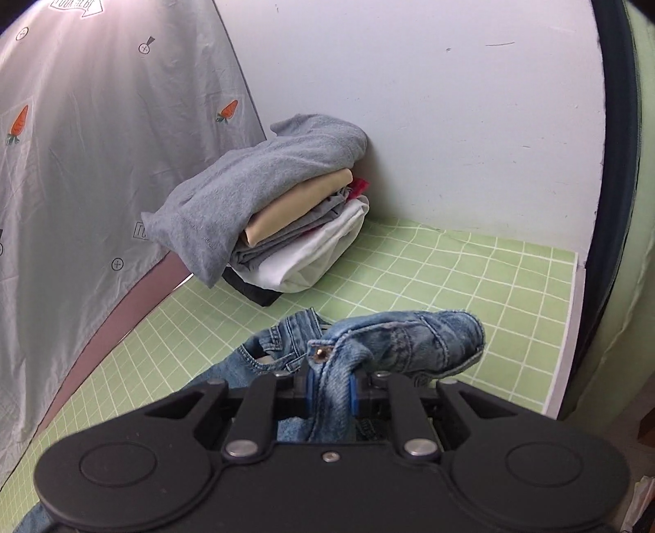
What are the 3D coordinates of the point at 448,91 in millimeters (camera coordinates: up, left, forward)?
(251, -147, 317)

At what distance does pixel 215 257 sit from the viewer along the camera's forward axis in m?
0.362

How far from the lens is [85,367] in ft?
1.550

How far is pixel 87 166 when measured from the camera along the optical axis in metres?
0.404

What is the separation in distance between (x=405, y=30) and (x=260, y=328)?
1.527 feet

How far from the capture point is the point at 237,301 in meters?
0.504

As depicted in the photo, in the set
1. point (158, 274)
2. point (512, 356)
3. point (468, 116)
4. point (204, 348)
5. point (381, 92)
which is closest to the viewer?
point (512, 356)

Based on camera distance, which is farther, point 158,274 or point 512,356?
point 158,274

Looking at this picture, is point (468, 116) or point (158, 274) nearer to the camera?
point (468, 116)

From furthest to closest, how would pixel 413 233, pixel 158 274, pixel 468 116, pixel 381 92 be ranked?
pixel 158 274
pixel 413 233
pixel 381 92
pixel 468 116

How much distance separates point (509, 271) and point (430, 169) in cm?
19.0

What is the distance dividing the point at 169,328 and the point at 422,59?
59.9 centimetres

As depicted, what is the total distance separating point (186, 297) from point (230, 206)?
0.297m

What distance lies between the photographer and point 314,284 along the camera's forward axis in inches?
18.30

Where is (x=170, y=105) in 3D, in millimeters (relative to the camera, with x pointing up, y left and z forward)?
(373, 340, 485)

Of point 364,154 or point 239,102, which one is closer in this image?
point 364,154

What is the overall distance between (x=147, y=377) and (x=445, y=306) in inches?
18.60

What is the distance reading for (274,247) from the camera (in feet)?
1.357

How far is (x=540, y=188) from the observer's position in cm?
32.2

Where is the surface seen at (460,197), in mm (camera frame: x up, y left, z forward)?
(133, -191, 423)

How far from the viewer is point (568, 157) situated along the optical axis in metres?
0.265

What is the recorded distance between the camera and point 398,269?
0.447 meters

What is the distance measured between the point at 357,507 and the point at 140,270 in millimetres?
671
